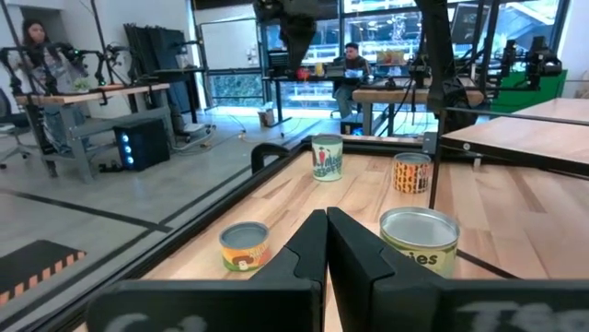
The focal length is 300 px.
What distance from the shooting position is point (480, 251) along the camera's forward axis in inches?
14.86

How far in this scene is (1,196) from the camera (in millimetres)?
2577

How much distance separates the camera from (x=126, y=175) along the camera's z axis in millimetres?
2926

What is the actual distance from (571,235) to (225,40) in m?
4.89

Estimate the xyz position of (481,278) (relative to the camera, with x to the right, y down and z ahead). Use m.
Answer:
(0.208, 0.123, 0.334)

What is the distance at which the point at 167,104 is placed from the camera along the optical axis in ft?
11.48

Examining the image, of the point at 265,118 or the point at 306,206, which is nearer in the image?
the point at 306,206

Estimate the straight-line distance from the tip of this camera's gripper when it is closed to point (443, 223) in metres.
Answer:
0.20

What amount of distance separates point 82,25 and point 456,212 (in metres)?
4.50

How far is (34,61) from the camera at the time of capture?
2747 mm

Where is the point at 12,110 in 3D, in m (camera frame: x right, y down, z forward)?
(-3.215, -0.662, 3.332)

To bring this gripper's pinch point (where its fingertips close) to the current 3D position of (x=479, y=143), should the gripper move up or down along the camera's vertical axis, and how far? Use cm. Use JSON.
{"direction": "up", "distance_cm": 4.7}

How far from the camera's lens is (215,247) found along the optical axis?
412mm

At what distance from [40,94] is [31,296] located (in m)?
2.07

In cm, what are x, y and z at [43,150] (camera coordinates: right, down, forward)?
(-262.3, -18.8, 304.8)

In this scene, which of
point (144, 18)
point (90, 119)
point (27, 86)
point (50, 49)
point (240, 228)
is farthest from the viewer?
point (144, 18)

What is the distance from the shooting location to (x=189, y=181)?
8.876 feet

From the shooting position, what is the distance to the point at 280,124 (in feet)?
14.25

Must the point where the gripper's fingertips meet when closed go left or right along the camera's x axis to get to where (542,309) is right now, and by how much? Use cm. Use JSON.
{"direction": "right", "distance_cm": 2.0}

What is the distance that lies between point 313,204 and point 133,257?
0.28 meters

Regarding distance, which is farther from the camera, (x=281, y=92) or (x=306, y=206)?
(x=281, y=92)

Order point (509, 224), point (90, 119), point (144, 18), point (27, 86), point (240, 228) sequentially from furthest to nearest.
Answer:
point (144, 18) → point (90, 119) → point (27, 86) → point (509, 224) → point (240, 228)

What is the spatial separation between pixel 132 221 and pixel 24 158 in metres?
2.71

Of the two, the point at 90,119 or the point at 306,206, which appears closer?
the point at 306,206

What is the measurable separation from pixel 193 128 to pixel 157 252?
3808mm

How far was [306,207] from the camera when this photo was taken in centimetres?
51.2

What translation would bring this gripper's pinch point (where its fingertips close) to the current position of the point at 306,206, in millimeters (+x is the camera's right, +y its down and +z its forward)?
(6, 45, 406)
